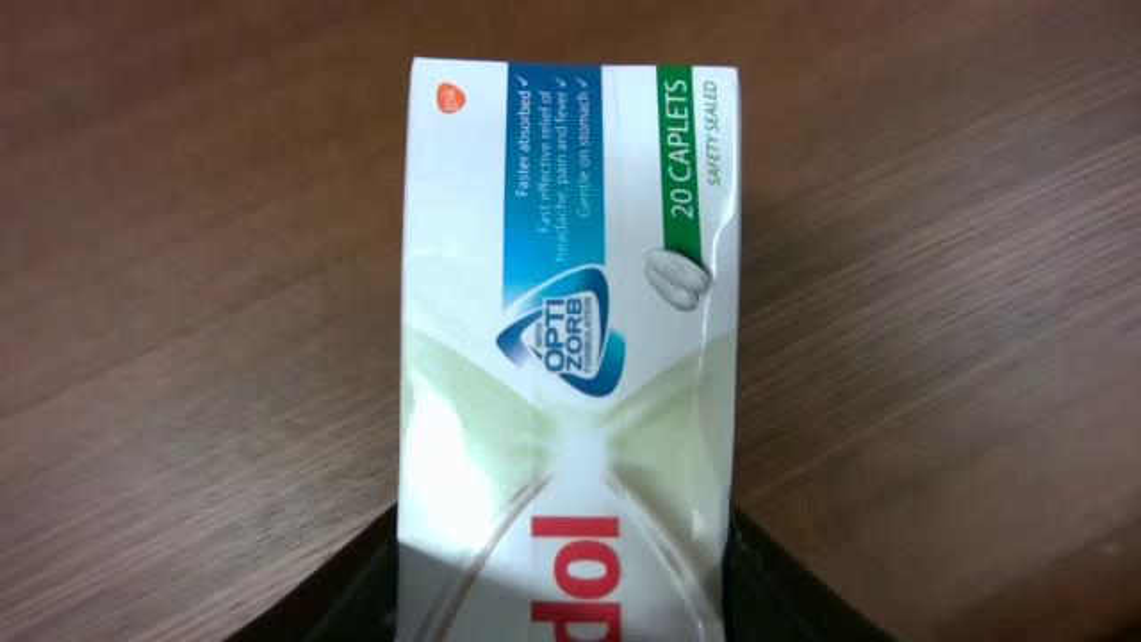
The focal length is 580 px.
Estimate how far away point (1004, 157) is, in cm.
18.2
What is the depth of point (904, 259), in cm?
17.5
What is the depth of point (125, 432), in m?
0.16
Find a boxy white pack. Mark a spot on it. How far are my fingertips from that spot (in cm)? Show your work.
Where the fingertips would meet: pixel (566, 527), depth ≈ 9.5 cm
Boxy white pack: pixel (573, 193), depth ≈ 8.2 cm
Forward = object depth - fingertip depth = 8.2 - 9.5 = -1.3 cm
Right of the fingertips ≈ 0.1 cm
Down from the fingertips ≈ -5.2 cm
Straight-line distance = √(forward² + right² + down²) = √((-1.3)² + 0.1² + (-5.2)²) = 5.4 cm
